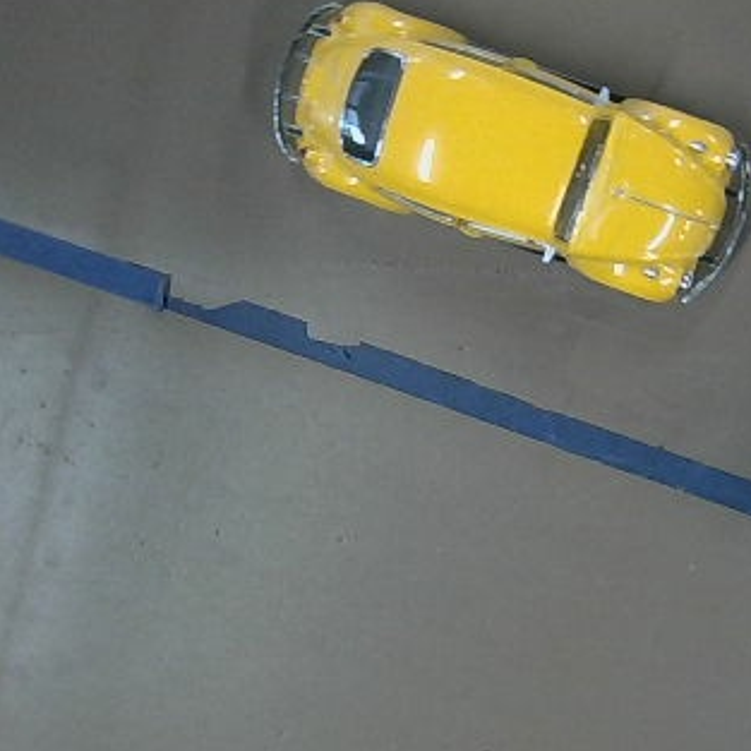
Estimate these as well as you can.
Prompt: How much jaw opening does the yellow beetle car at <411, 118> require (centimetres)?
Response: My estimate is 4.2 centimetres.

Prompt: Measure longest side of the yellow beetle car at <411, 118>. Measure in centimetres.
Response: 13.3 centimetres or so.

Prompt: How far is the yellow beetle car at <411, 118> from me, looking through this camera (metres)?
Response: 0.270 metres from the camera.

